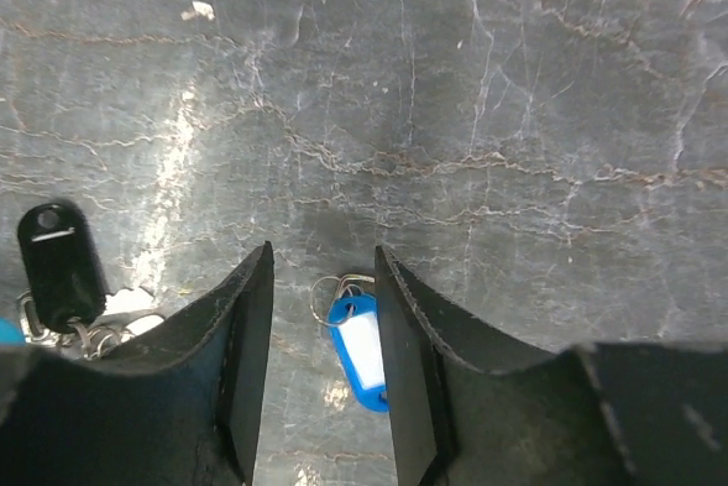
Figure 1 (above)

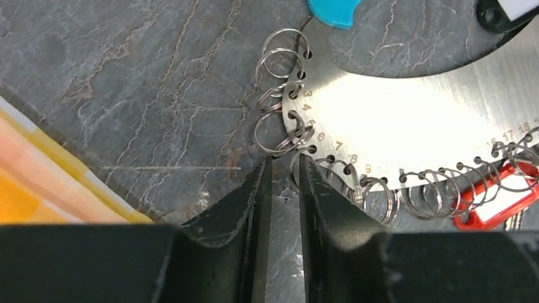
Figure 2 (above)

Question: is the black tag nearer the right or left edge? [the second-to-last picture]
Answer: left

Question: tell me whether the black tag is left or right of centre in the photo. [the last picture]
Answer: right

